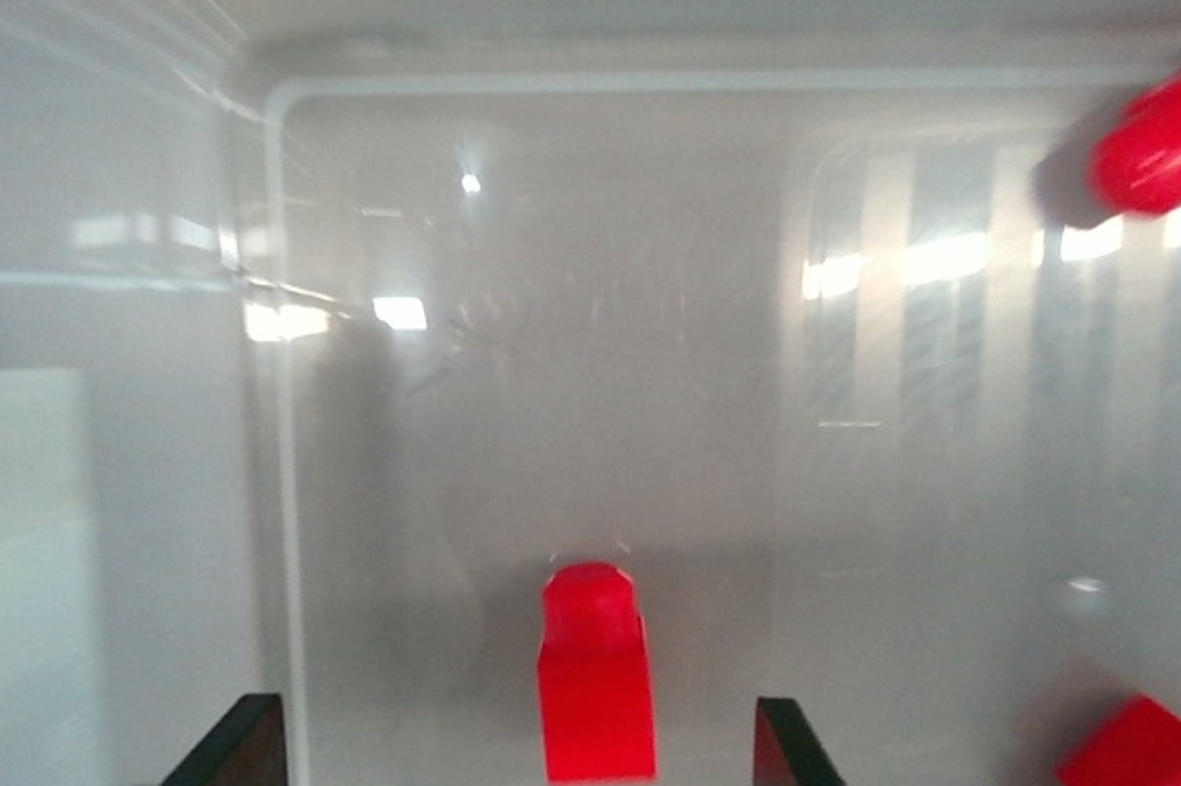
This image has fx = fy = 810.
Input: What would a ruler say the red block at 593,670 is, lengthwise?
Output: 6.0 cm
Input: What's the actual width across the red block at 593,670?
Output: 2.9 cm
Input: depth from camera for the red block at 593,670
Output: 21.7 cm
